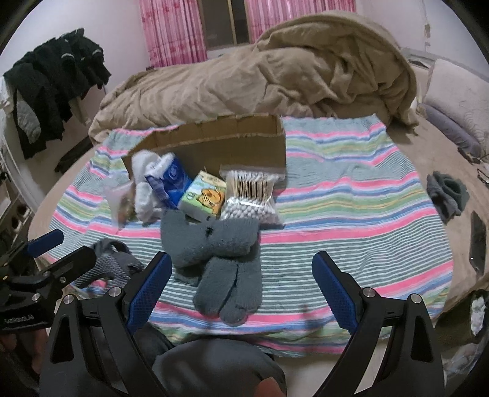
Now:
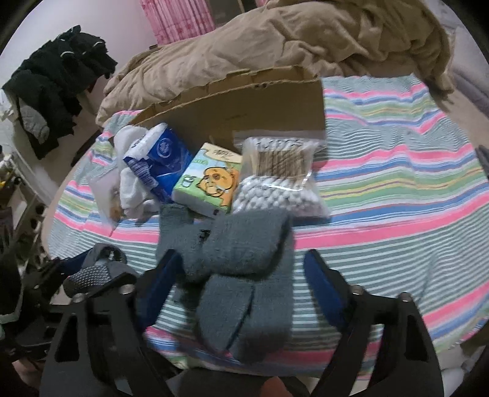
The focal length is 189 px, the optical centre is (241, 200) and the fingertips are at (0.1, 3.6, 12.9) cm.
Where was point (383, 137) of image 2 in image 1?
[332, 171]
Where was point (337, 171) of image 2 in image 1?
[291, 195]
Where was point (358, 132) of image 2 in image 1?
[313, 168]
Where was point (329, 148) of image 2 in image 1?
[289, 180]
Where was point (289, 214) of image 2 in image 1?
[258, 221]
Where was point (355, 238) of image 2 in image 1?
[301, 238]
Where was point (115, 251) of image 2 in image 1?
[120, 245]
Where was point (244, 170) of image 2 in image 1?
[228, 193]
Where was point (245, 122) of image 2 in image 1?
[229, 158]
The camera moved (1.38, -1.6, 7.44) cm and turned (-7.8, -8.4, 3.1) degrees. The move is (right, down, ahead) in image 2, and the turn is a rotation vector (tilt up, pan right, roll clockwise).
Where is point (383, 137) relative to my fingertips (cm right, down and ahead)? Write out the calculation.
Same point in image 1: (332, 171)
Lens distortion: too large to triangulate
Depth by eye ≈ 16.3 cm
Right of the camera ≈ 16.3 cm
Down from the camera ≈ -7.2 cm
Offset = (right, down, depth) - fingertips = (16.3, -7.2, 16.3) - (0.1, 3.6, 12.9) = (16.2, -10.8, 3.4) cm
Between the fingers? no
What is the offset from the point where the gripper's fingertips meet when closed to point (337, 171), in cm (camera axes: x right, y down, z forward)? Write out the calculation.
Same point in image 1: (291, 195)
Lens distortion: too large to triangulate
Depth by eye ≈ 15.6 cm
Right of the camera ≈ 8.8 cm
Down from the camera ≈ -2.6 cm
Offset = (right, down, depth) - fingertips = (8.8, -2.6, 15.6) - (0.1, 3.6, 12.9) = (8.7, -6.2, 2.7) cm
Between the fingers? no
